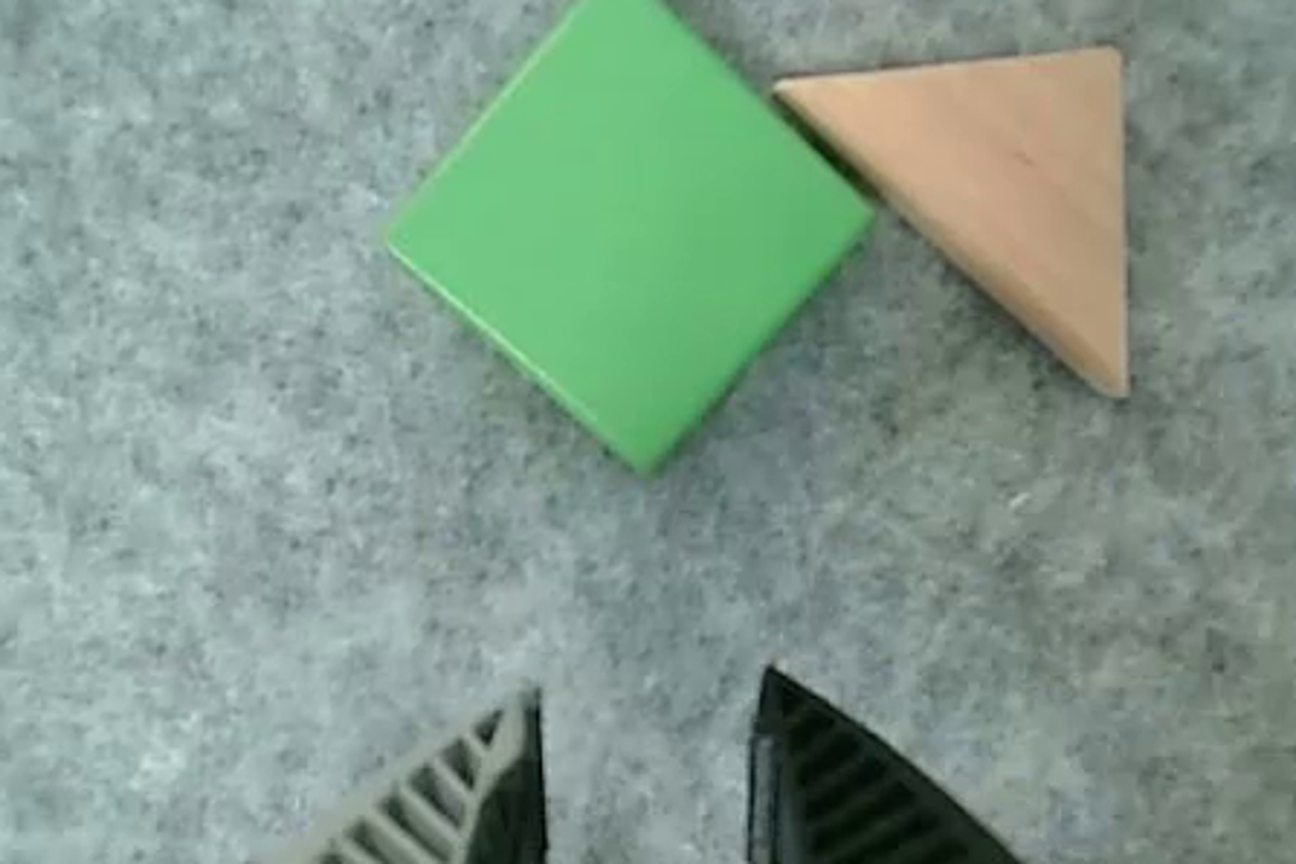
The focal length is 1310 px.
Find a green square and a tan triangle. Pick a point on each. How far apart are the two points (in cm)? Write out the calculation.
Green square: pixel (627, 224), depth ≈ 12.7 cm
Tan triangle: pixel (995, 155), depth ≈ 13.0 cm
Difference across the image ≈ 3.7 cm
Depth difference = 13.0 - 12.7 = 0.3 cm
Distance = sqrt(difference across the image^2 + depth difference^2) = sqrt(3.7^2 + 0.3^2) = 3.7 cm
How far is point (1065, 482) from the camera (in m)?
0.145
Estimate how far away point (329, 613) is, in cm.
14.2
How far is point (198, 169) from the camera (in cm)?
13.3
